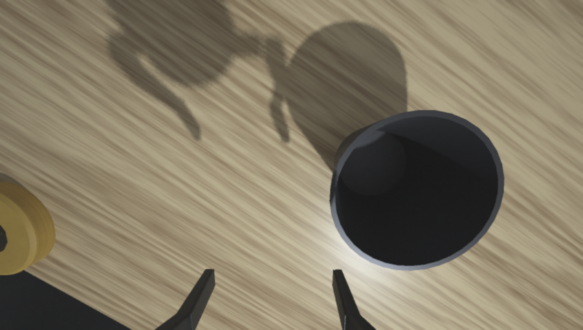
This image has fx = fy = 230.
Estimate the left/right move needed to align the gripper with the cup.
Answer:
right by 11 cm
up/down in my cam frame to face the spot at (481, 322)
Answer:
down
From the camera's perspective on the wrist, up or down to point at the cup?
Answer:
up
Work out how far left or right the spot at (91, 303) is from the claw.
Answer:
left by 20 cm
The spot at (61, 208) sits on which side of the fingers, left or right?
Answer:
left
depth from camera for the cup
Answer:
around 18 cm
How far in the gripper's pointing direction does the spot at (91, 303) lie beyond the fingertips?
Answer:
around 10 cm
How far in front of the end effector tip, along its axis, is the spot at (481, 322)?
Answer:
around 9 cm
